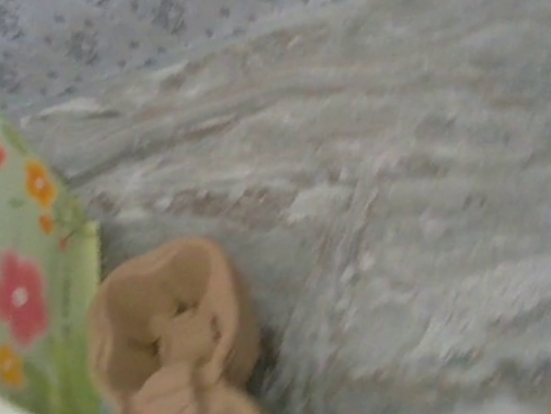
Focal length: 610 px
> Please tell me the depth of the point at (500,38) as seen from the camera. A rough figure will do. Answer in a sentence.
The distance between the camera and the point at (500,38) comes out to 509 mm.
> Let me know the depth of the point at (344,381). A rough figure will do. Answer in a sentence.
Looking through the camera, the point at (344,381) is about 396 mm away.
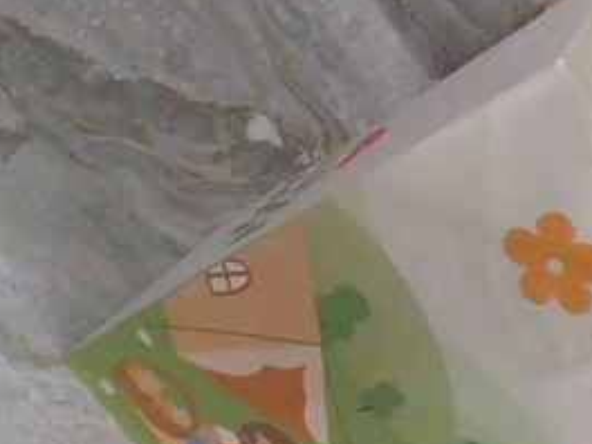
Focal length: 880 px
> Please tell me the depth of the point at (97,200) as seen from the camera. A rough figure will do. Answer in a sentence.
The distance between the camera and the point at (97,200) comes out to 408 mm.
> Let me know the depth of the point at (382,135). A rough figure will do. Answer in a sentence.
Looking through the camera, the point at (382,135) is about 266 mm away.
